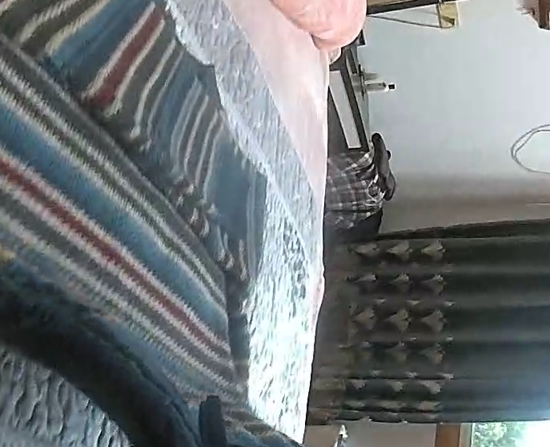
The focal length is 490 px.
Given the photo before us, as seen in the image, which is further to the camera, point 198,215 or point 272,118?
point 272,118

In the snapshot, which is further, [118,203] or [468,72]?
[468,72]

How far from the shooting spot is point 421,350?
2.507 meters

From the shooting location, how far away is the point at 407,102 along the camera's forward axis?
2.373 meters

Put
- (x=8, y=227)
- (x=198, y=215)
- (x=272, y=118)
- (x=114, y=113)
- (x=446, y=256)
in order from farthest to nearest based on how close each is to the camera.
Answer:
1. (x=446, y=256)
2. (x=272, y=118)
3. (x=198, y=215)
4. (x=114, y=113)
5. (x=8, y=227)

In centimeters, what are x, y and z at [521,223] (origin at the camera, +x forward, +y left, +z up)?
(271.2, -149.6, 3.8)

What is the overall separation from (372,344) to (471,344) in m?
0.550

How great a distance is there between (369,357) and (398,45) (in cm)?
158.4

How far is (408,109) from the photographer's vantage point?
7.899 ft

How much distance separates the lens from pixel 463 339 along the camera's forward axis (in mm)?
2470

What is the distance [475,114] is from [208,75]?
2.165 metres

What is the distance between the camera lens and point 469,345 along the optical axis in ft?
7.988

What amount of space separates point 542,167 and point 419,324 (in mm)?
1185

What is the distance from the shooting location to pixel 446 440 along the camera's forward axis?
228.5 cm

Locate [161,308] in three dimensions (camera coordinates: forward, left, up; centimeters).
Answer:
(41.6, 9.8, -7.3)

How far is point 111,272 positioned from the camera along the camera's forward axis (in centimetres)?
35.3

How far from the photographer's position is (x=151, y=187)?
423mm

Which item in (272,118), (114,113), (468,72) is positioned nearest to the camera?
(114,113)

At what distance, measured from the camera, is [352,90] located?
193.0 cm

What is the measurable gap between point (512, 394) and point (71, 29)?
2.527 m

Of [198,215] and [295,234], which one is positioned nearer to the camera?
[198,215]

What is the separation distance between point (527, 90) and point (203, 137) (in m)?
2.236

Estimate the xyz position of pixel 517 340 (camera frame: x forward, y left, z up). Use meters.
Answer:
(2.357, -1.321, -0.570)
